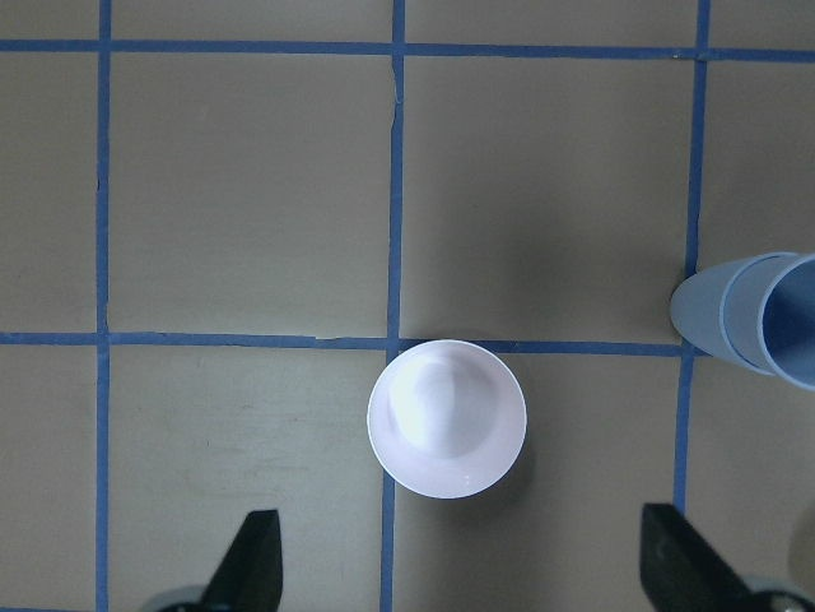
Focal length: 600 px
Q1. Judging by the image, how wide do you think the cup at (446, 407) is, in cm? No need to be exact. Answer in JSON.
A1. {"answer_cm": 12}

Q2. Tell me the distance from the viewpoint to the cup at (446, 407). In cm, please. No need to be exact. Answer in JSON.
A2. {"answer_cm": 49}

